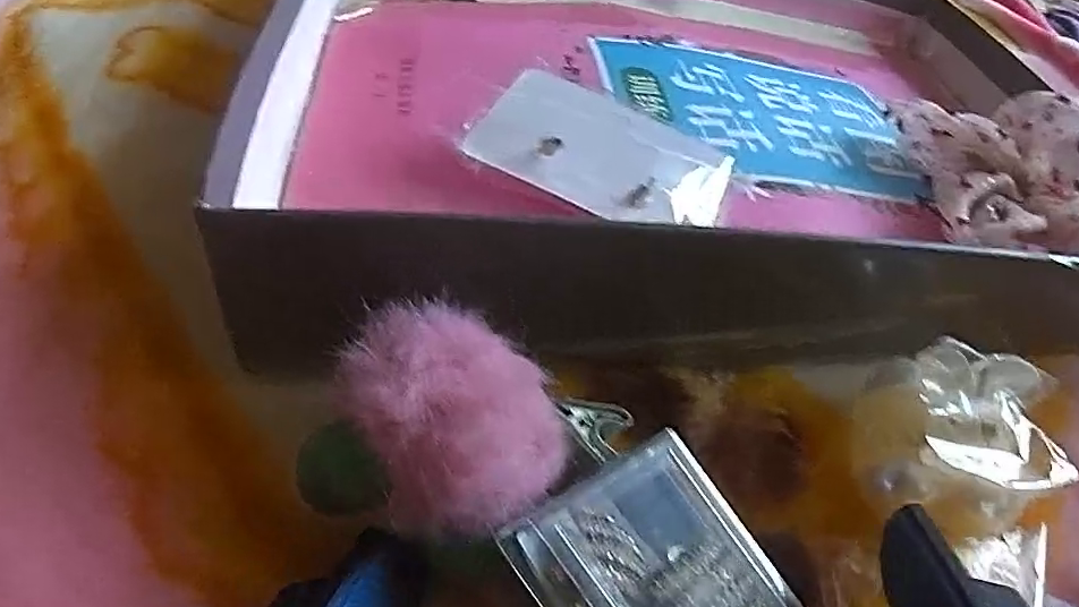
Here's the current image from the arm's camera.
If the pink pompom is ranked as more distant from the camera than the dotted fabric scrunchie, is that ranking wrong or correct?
Wrong
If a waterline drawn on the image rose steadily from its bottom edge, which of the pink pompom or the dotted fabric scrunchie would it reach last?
The dotted fabric scrunchie
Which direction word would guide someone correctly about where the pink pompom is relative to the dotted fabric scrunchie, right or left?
Left
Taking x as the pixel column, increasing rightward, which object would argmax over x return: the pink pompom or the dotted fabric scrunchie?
The dotted fabric scrunchie
